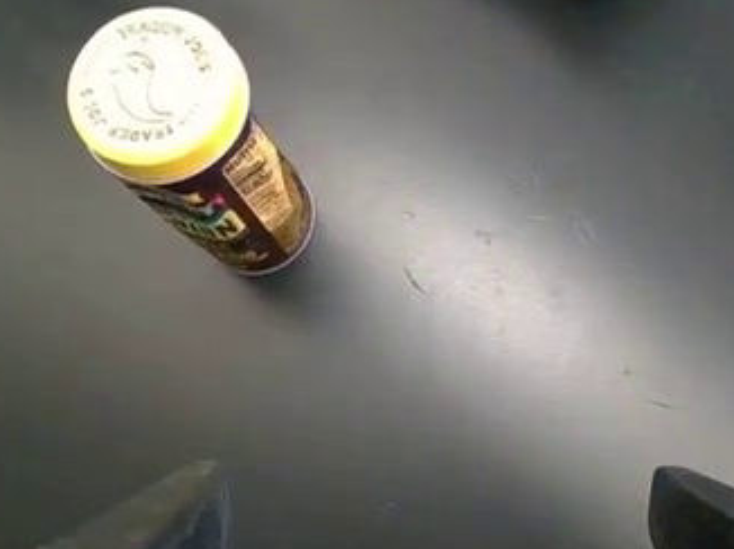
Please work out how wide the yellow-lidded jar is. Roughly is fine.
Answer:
About 42 mm
